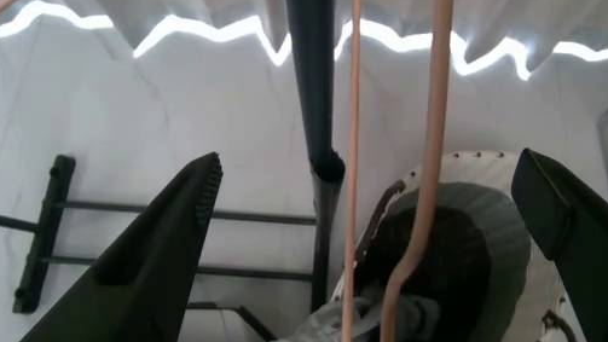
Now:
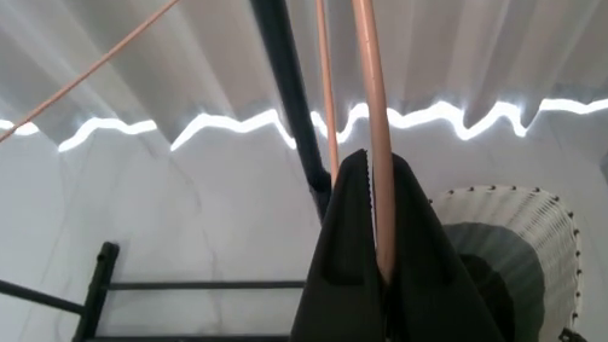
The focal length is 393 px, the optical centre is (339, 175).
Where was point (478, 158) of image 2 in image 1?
[474, 101]
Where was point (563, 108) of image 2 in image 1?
[573, 52]
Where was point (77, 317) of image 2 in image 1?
[31, 235]
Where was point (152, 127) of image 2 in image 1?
[109, 25]
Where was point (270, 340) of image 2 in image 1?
[240, 272]
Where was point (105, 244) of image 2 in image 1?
[59, 157]
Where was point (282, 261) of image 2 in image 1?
[261, 193]
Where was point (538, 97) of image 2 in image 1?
[553, 39]
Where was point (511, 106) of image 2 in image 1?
[519, 45]
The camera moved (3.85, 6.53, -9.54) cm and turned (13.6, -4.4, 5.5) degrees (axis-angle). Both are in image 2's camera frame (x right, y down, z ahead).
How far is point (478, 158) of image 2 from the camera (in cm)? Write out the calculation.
Same point in image 1: (474, 101)
Lens distortion: small
With the camera's turn undone = (474, 101) rotated by (-13.6, 4.4, -5.5) degrees = (502, 180)
Disparity in x = 502 - 478 = 24 px
Pixels from centre = 502 - 339 = 163 px
Depth = (focal length * move right - pixels from centre * move ahead) / disparity = (393 * 3.85 - 163 * (-9.54)) / 24 = (1513.05 - (-1555.02)) / 24 = 3068.07 / 24 = 127.8 cm
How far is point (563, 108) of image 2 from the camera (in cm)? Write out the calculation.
Same point in image 1: (573, 52)
Lens distortion: small
With the camera's turn undone = (573, 52) rotated by (-13.6, 4.4, -5.5) degrees = (594, 123)
Disparity in x = 594 - 563 = 31 px
Pixels from centre = 594 - 339 = 255 px
Depth = (focal length * move right - pixels from centre * move ahead) / disparity = (393 * 3.85 - 255 * (-9.54)) / 31 = (1513.05 - (-2432.7)) / 31 = 3945.75 / 31 = 127.3 cm
